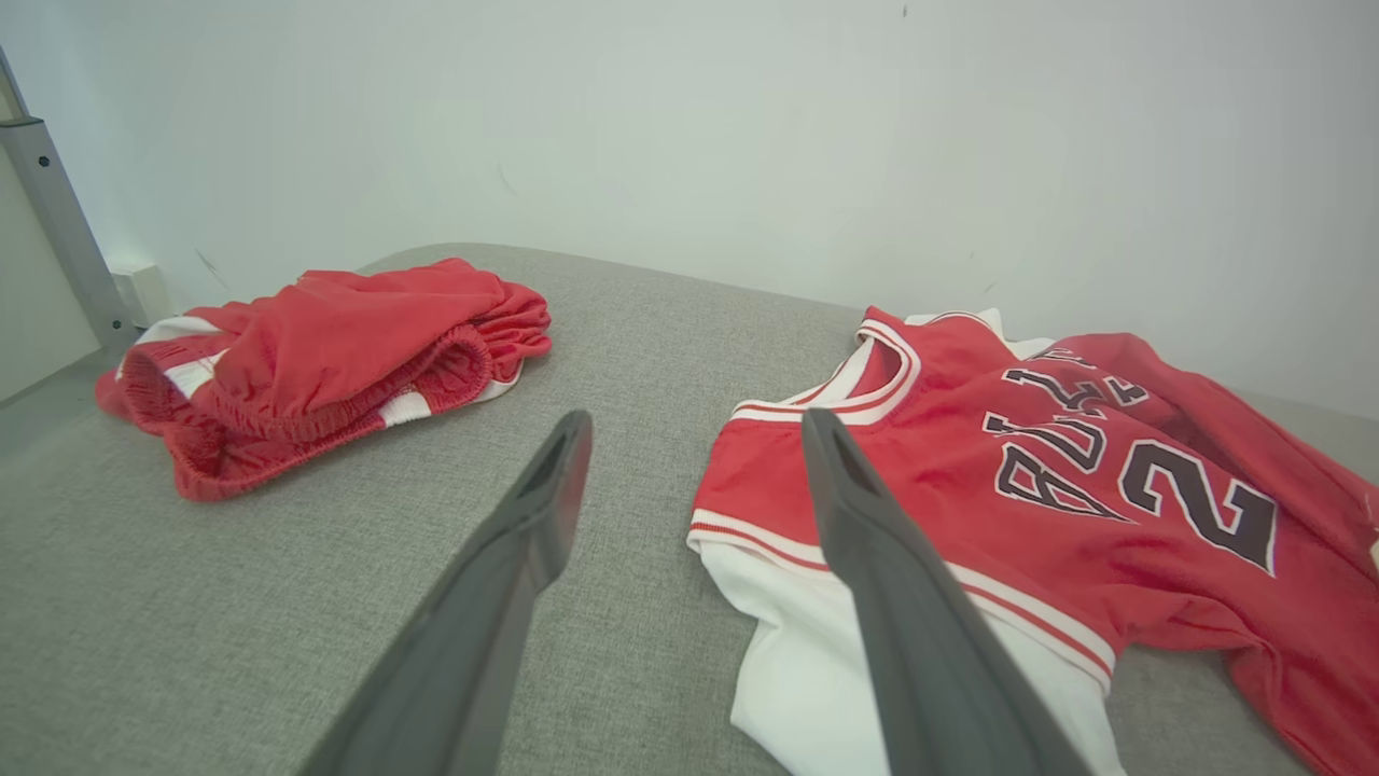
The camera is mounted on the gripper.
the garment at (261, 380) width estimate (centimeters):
7.0
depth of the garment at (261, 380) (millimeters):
199
